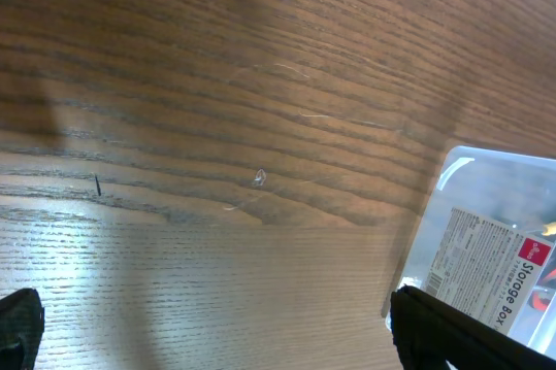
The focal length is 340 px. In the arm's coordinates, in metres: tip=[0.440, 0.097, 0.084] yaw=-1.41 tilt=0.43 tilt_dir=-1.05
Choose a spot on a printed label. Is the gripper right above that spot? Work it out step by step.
Printed label: at (489, 261)
Where the gripper would land: (159, 198)
Error right in the picture ≈ 0.192 m
Error up in the picture ≈ -0.046 m
Picture right, in the arm's axes = (cos(yaw), sin(yaw)) = (cos(-1.41), sin(-1.41)) = (0.160, -0.987)
Picture up, in the arm's axes = (-sin(yaw), cos(yaw)) = (0.987, 0.160)
Move = error right · picture right + error up · picture up = 0.192 · (0.160, -0.987) + (-0.046) · (0.987, 0.160) = (-0.015, -0.197) m
Target = tip + move = (0.440, 0.097) + (-0.015, -0.197) = (0.425, -0.100) m
Distance to move = √((-0.015)² + (-0.197)²) = 0.198 m
Lined up (within 0.02 m)? 0.198 ≥ 0.02, so no
